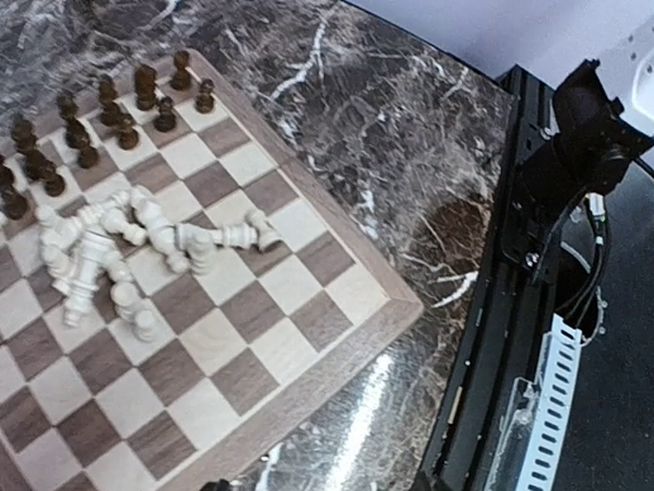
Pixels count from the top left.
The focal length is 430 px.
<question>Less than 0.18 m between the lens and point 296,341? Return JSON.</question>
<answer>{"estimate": false}</answer>
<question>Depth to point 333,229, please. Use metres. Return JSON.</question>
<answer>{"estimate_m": 0.296}</answer>
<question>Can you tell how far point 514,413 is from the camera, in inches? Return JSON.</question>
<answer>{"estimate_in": 11.8}</answer>
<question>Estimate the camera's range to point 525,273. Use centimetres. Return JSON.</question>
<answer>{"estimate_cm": 36.0}</answer>
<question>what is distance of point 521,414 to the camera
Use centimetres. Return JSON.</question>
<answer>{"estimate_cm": 29.8}</answer>
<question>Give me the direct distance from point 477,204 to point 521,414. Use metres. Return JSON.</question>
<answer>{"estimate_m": 0.188}</answer>
